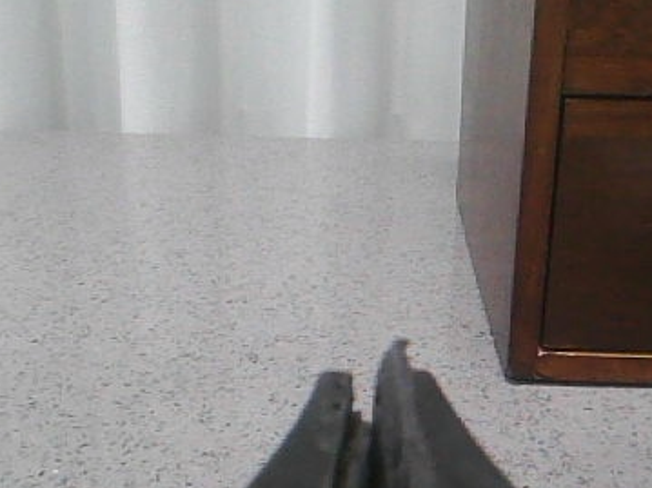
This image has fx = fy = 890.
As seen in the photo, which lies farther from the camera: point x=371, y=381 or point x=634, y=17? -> Point x=371, y=381
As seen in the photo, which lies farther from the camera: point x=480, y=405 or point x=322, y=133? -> Point x=322, y=133
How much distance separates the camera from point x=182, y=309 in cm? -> 43 cm
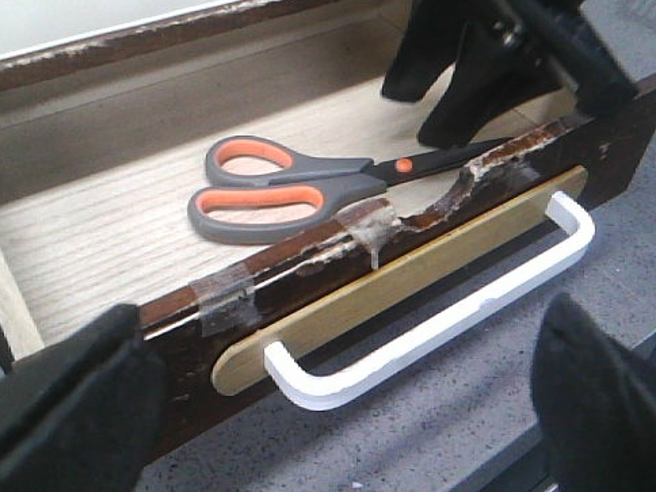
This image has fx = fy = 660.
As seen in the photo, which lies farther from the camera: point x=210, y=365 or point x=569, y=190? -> Point x=569, y=190
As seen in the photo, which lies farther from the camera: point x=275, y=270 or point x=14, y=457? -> Point x=275, y=270
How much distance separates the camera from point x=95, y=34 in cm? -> 30 cm
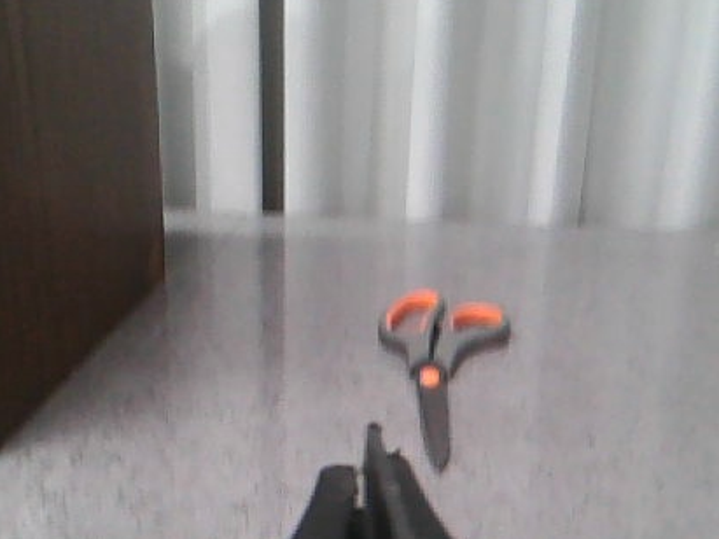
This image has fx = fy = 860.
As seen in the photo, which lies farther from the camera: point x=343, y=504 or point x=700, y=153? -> Point x=700, y=153
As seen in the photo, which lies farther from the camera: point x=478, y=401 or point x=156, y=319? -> Point x=156, y=319
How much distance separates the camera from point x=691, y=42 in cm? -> 73 cm
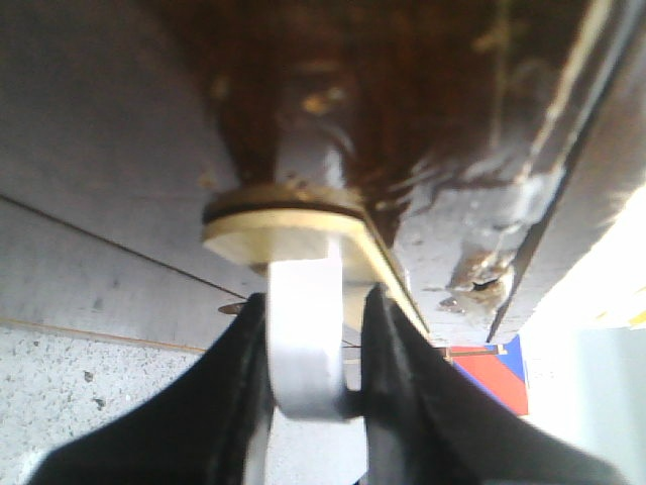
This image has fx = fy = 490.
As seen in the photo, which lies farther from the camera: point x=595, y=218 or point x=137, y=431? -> Point x=595, y=218
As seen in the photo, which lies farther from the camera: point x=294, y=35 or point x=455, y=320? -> Point x=455, y=320
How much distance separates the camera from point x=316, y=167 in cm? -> 7 cm
